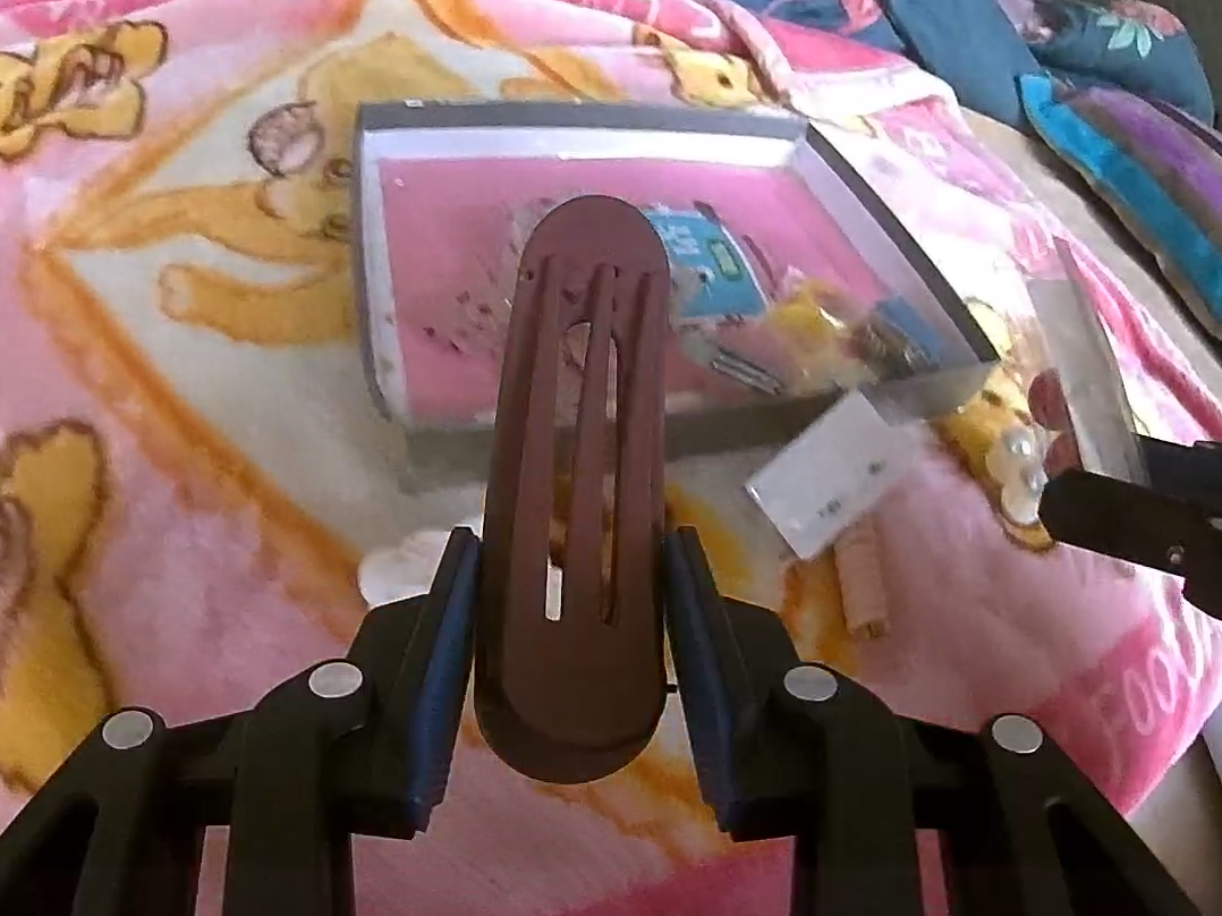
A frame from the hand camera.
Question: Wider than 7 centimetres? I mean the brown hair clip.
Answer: Nope.

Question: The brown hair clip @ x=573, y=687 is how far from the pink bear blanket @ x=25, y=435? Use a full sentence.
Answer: Measured point to point, the pink bear blanket @ x=25, y=435 and the brown hair clip @ x=573, y=687 are 25.7 centimetres apart.

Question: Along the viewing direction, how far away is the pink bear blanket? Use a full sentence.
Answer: The pink bear blanket appears at a camera distance of 22.3 centimetres.

